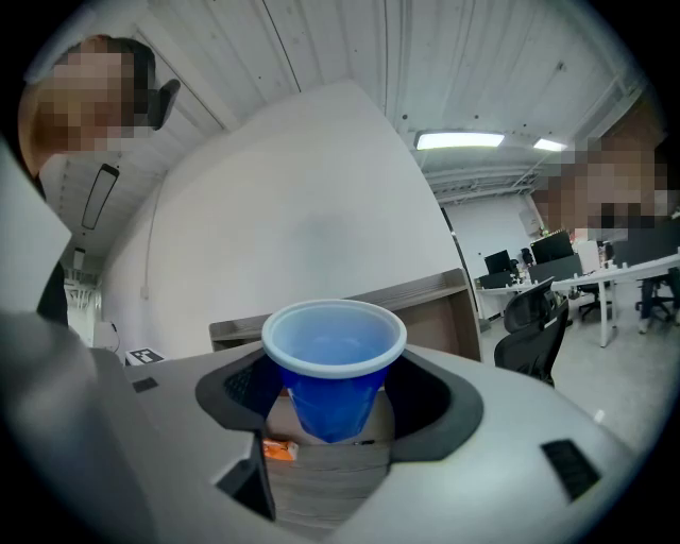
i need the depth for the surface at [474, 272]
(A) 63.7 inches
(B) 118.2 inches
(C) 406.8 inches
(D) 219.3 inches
B

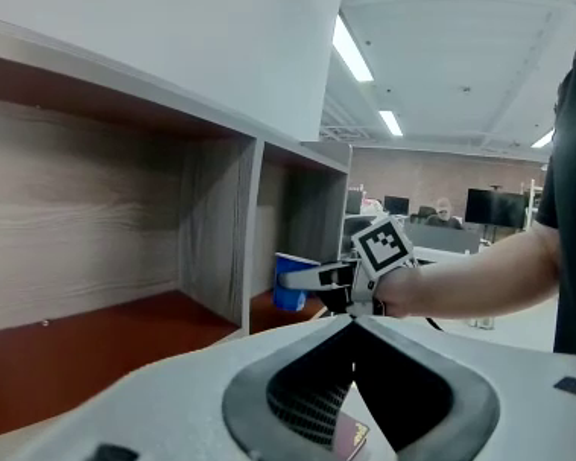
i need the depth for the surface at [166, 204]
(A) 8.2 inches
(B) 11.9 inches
B

